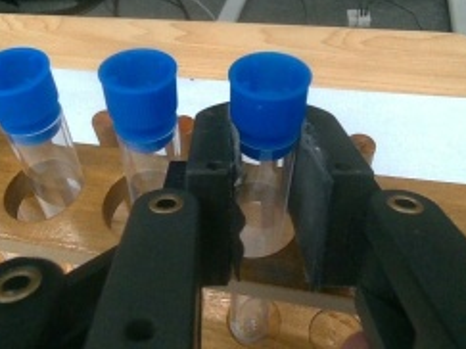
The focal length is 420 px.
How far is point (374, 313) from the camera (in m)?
0.07
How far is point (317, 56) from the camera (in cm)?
31.4
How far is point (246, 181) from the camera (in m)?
0.08
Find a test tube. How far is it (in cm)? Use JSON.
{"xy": [12, 79], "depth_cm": 9.3}
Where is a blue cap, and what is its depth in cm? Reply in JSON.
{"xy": [269, 75], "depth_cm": 7.8}
